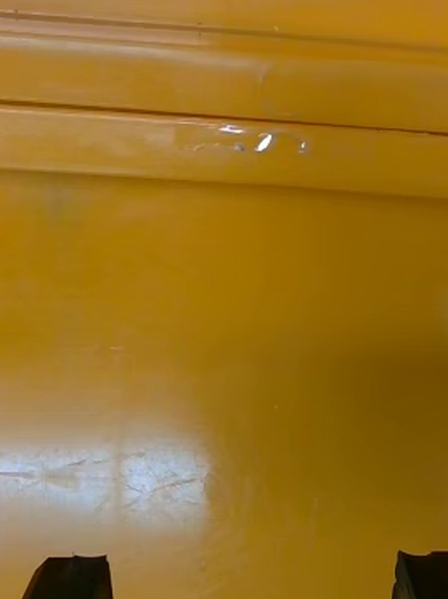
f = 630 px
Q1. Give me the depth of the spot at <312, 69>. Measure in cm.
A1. 14.1 centimeters

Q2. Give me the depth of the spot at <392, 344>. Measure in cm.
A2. 23.5 centimeters

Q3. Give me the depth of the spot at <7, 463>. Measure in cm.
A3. 26.0 centimeters

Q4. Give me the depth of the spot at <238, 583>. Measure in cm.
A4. 28.0 centimeters

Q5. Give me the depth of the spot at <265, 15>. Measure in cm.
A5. 19.5 centimeters

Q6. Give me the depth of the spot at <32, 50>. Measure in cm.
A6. 14.2 centimeters

